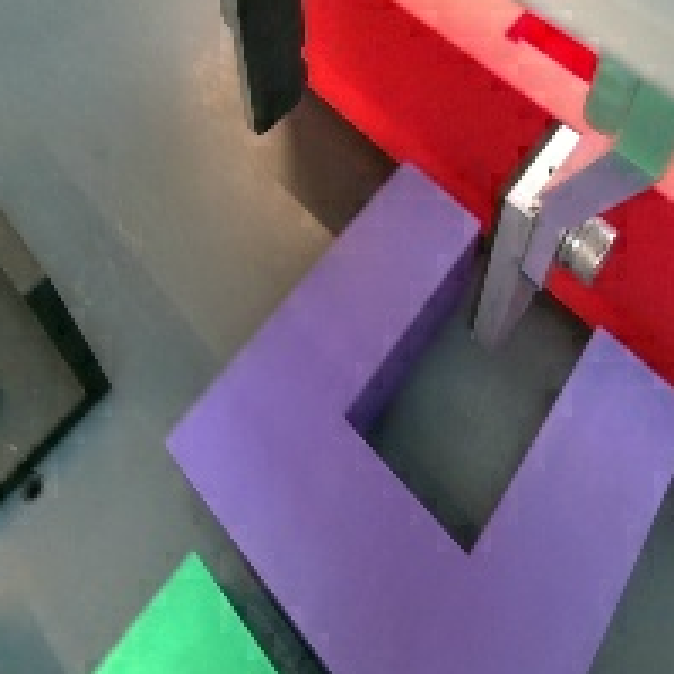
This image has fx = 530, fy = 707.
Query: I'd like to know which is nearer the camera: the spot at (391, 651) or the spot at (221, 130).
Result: The spot at (391, 651).
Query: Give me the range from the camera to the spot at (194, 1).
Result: Approximately 249 millimetres.
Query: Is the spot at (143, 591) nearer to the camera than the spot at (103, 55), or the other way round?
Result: The spot at (143, 591).
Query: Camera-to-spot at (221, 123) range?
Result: Approximately 218 millimetres.
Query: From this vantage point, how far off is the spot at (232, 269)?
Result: Approximately 190 millimetres.
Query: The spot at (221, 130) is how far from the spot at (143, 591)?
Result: Approximately 135 millimetres.
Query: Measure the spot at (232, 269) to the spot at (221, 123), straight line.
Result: Approximately 57 millimetres.
